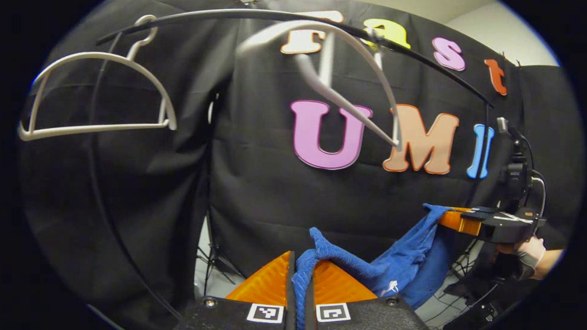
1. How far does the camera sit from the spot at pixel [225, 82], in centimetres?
Estimated at 72.1 centimetres.
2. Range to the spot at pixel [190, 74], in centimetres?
Looks like 58.1 centimetres.
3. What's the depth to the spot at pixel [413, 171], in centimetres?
Depth: 67.9 centimetres.
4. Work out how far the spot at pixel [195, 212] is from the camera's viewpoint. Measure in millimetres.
Looks like 763 millimetres.
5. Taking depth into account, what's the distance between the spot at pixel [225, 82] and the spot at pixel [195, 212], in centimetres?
~66.4 centimetres
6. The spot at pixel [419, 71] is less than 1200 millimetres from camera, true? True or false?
true
